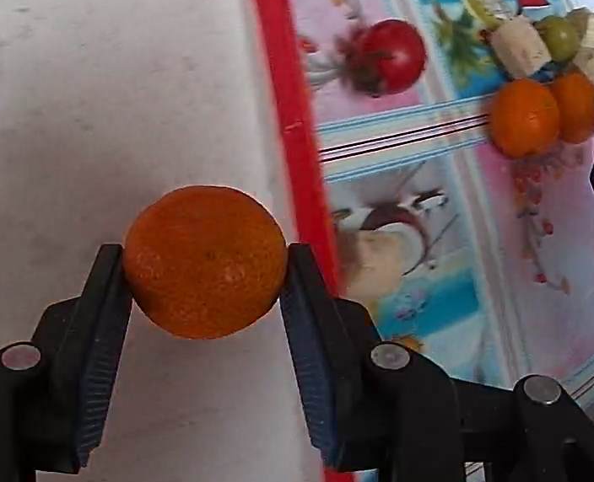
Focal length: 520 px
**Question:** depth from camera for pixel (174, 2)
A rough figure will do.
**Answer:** 0.18 m

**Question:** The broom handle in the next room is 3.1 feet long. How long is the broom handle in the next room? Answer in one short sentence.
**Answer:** The broom handle is 3.1 feet long.

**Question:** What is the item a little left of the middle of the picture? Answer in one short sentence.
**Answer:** It is a small orange, perhaps a mandarin.

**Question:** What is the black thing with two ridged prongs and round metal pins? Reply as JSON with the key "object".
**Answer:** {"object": "robot gripper"}

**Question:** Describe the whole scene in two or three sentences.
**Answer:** A black gripper holds a small orange above a whitish surface with a red edge. To the right is a colourful surface printed with pictures and stripes. Two more orange fruits and some pale blocks are near the top right corner.

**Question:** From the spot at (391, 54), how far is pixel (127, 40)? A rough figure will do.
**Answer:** 0.10 m

